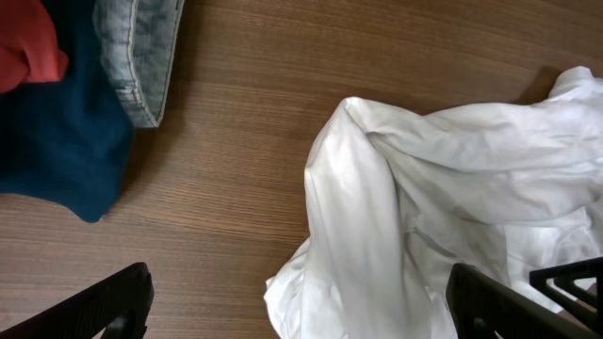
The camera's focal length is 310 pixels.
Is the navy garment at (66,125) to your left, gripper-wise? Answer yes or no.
yes

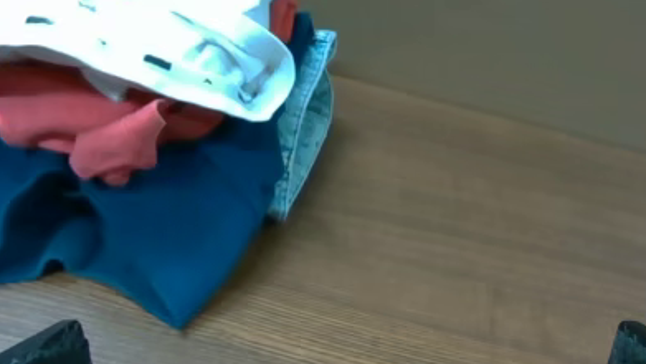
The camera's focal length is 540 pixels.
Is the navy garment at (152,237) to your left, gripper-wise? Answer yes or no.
yes

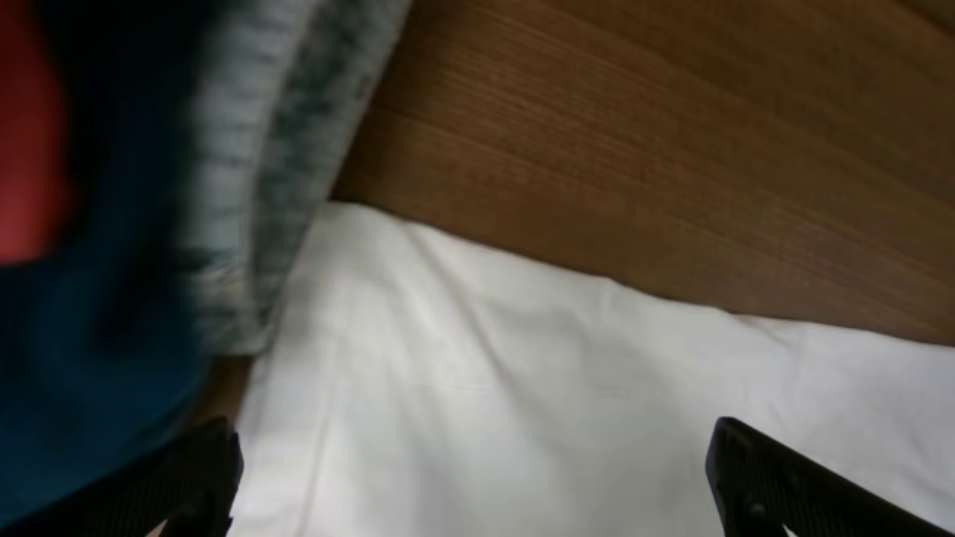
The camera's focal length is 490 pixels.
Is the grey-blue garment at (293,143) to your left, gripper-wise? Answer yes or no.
yes

